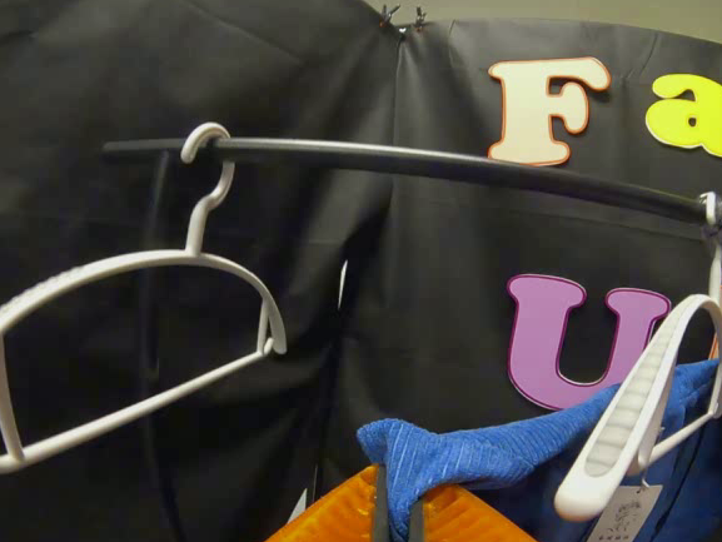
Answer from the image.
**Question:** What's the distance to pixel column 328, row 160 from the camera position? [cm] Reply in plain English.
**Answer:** Maybe 21.5 cm.

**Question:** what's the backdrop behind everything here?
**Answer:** a black fabric-like sheet

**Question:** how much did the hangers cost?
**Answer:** can't tell from the photo

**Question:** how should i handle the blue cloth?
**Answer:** grip it firmly by a fold and move it slowly so it doesn't slip or snag.

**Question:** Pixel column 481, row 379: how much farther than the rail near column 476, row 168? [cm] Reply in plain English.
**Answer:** Something like 47.8 cm.

